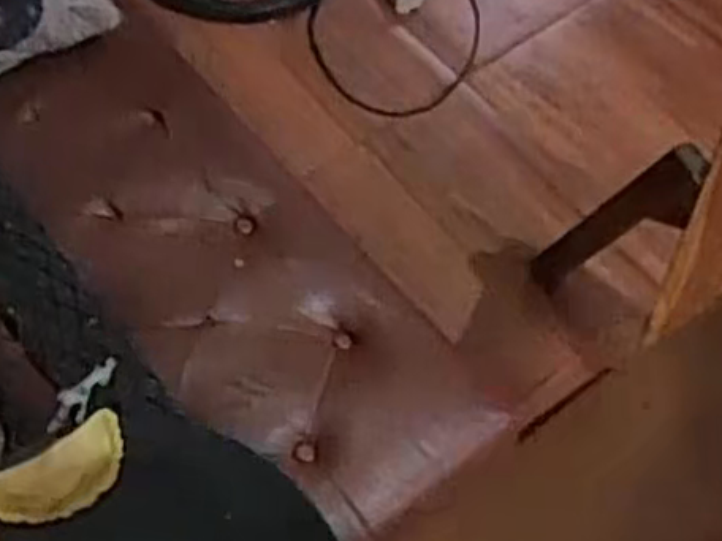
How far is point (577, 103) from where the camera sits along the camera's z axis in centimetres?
181.2

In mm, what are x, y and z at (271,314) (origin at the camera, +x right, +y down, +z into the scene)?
(-96, 46, 1115)

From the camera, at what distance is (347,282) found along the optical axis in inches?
45.73

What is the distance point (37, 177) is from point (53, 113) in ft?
0.322

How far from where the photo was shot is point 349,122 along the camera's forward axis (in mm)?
1764

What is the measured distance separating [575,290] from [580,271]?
37 mm

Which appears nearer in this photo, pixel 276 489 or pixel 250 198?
pixel 276 489

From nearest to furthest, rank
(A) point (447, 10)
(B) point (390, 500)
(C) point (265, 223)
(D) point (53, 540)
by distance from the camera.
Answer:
(D) point (53, 540), (B) point (390, 500), (C) point (265, 223), (A) point (447, 10)

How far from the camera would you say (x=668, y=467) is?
0.453 metres

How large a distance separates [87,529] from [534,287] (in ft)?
3.418

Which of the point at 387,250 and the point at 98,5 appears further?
the point at 387,250

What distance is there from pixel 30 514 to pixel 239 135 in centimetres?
68.3

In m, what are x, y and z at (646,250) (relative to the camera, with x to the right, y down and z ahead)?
(0.412, -0.032, 1.581)

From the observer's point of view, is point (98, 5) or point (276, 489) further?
point (98, 5)

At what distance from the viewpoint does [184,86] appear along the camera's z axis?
1240 millimetres

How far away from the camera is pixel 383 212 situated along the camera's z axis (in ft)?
5.460

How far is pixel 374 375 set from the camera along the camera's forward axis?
1.123m

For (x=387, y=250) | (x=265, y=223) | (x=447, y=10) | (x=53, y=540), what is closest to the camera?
(x=53, y=540)

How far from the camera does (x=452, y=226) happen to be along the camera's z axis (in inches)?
66.50

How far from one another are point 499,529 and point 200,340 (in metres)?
0.645

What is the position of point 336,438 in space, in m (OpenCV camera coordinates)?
(-0.026, 0.167, 1.068)

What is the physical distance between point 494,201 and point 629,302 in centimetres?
25.9

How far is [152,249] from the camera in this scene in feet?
3.675
